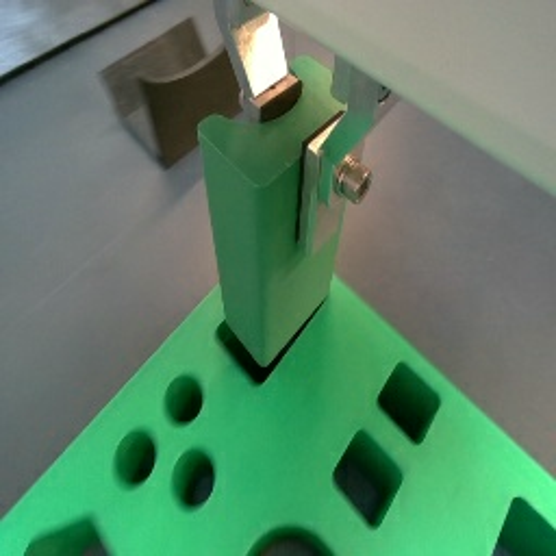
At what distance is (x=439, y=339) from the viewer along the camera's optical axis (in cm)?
25.3

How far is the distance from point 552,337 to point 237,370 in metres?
0.24

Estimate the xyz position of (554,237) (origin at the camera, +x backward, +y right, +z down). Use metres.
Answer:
(-0.293, 0.247, -0.028)

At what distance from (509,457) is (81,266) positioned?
31.3 cm

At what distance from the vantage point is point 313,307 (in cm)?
20.3

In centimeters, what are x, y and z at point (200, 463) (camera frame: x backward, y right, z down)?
(-18.7, -3.9, 7.6)

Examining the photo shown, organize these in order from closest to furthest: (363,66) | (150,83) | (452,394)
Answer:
(363,66)
(452,394)
(150,83)

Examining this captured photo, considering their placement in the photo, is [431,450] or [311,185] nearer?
[311,185]

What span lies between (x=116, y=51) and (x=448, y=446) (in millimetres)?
478

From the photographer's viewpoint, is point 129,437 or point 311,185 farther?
point 129,437

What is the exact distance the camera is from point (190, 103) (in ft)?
1.05

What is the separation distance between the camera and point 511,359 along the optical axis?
24.6cm

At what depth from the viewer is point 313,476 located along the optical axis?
0.17 meters

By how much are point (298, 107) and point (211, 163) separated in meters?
0.04

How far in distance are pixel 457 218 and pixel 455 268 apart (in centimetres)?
4.3

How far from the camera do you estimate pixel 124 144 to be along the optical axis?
13.83 inches

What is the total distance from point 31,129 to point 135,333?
24.3 centimetres

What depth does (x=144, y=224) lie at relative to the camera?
0.998 ft

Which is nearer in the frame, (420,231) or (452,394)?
(452,394)

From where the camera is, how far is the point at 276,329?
178 mm

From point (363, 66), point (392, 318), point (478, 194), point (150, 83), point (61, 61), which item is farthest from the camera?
point (61, 61)

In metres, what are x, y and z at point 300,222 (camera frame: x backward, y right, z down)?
(-0.139, 0.012, -0.018)

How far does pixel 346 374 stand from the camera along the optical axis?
19.1cm
